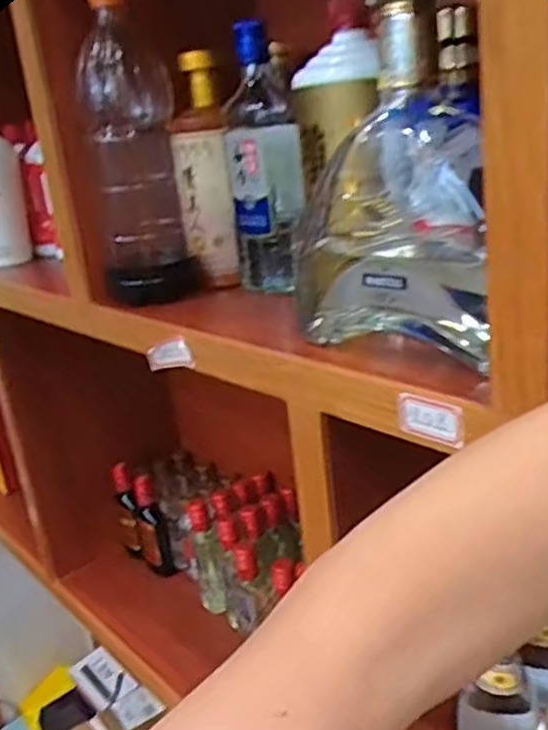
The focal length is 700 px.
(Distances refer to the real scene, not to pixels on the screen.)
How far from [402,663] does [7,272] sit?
0.903 m

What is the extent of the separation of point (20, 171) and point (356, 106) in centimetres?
67.5

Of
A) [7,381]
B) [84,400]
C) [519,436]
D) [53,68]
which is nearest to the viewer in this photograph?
[519,436]

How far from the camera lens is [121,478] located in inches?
41.95

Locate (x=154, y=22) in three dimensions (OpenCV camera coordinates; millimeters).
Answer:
(-108, -312, 637)

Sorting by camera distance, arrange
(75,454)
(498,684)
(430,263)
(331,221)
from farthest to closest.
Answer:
(75,454) → (498,684) → (331,221) → (430,263)

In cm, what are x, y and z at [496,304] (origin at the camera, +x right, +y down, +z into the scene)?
(10.9, -3.0, 33.9)

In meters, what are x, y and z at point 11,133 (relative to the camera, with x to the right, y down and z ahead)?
(-0.406, -0.359, 1.096)

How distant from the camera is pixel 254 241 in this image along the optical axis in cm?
68.5

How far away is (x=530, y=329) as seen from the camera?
1.084 feet

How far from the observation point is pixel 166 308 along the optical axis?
0.692 metres

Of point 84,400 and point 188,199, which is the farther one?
point 84,400

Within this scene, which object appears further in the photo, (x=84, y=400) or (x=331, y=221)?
(x=84, y=400)

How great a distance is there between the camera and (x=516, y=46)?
293 millimetres

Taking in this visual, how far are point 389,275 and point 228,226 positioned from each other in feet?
0.978

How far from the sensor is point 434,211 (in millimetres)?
442

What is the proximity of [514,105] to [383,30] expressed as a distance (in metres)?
0.144

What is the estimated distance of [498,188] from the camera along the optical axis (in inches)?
12.52

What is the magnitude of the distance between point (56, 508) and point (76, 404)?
12.53 inches

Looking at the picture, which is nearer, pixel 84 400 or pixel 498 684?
pixel 498 684

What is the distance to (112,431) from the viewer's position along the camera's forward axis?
50.09 inches

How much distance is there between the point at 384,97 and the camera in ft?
1.373

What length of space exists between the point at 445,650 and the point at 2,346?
2.736 feet
